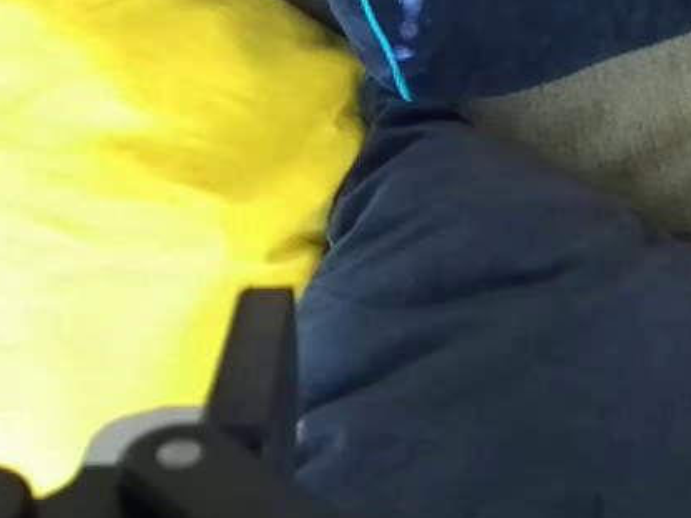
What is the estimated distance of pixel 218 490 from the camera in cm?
11.2

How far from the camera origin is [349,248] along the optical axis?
2.400ft

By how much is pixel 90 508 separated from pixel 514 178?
642 millimetres

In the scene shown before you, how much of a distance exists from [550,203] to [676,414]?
147 mm

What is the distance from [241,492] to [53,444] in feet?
2.315

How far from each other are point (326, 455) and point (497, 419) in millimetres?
95

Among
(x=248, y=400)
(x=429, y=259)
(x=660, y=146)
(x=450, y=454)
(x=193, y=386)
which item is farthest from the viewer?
(x=660, y=146)

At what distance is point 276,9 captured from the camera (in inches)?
31.04

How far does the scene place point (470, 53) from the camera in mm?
712

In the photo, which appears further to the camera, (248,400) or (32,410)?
(32,410)

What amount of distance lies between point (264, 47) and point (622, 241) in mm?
252

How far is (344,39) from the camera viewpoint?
80.3 cm

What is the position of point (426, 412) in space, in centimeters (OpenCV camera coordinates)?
(4.4, 8.3, 66.6)

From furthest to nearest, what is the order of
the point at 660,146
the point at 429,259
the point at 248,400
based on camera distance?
the point at 660,146
the point at 429,259
the point at 248,400

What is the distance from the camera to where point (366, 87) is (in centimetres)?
77.8

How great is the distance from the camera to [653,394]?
676 mm

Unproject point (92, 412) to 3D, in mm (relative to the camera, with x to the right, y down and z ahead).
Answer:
(-157, 95, 776)

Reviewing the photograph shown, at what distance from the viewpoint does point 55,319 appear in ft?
2.504

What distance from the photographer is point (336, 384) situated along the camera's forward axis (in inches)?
27.21

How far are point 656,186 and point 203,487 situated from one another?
0.777 meters

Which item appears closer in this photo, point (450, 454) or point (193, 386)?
point (450, 454)

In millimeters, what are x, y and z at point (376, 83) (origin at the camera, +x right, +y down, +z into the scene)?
(20, -113, 778)

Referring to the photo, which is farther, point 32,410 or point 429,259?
point 32,410
